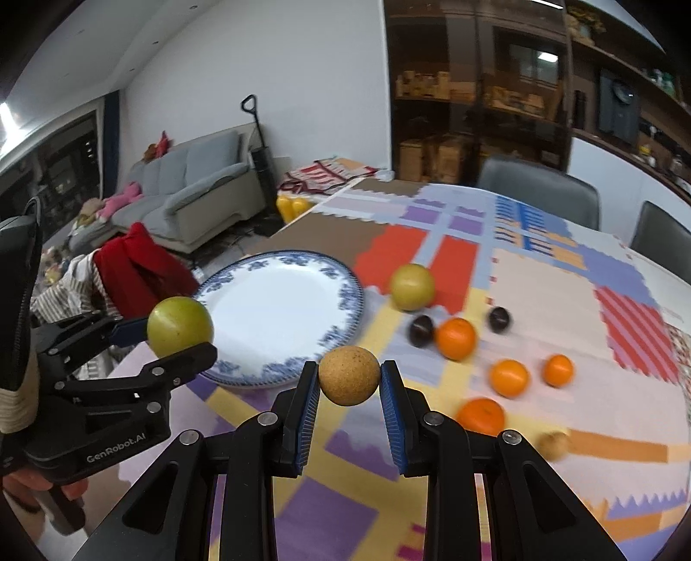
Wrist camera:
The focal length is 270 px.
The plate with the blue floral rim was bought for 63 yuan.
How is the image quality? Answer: Fairly clear, with a slightly soft background
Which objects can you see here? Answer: There are round fruits, a blue and white plate, a patterned table covering, black gripper jaws, chairs, a sofa and a glass-fronted cabinet.
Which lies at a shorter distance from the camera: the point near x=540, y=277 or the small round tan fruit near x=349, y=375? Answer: small round tan fruit
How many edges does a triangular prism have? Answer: A triangular prism has nine edges.
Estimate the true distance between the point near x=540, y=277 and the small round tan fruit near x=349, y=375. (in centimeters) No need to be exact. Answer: 35
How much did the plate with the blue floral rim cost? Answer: 63 yuan
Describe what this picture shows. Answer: A black gripper holds a round tan fruit over a table with a colourful patterned covering, while another gripper on the left holds a green fruit near an empty plate.
